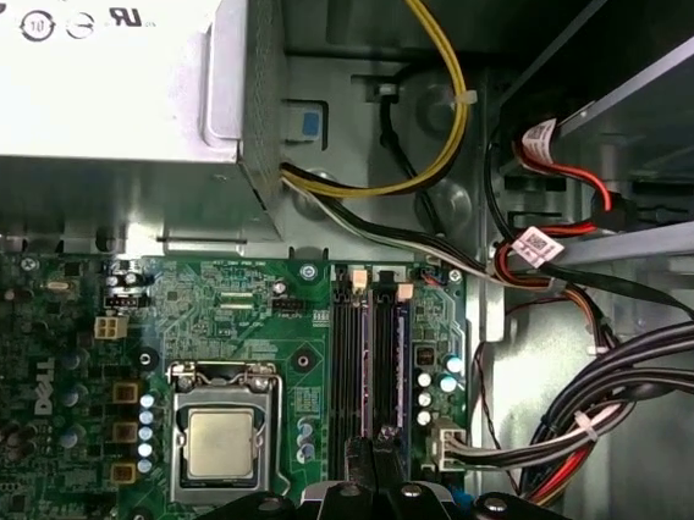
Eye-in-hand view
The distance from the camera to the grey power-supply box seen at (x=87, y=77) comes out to 9.5 centimeters.
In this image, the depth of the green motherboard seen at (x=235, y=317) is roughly 23.3 centimeters.
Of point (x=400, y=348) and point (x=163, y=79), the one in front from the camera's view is point (x=163, y=79).
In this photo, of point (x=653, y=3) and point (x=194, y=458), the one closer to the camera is point (x=653, y=3).
